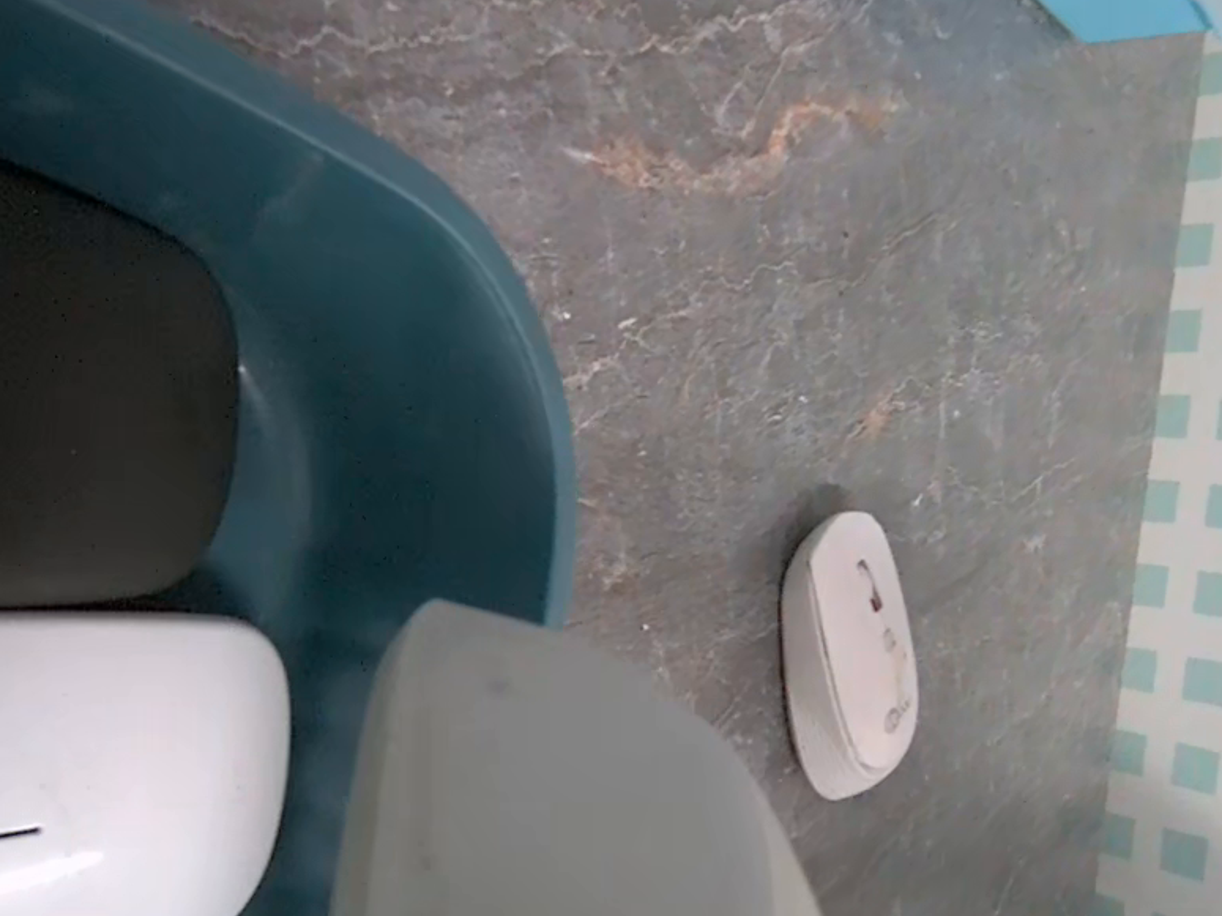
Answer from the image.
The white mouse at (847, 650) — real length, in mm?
89 mm.

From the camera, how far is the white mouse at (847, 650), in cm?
36 cm.

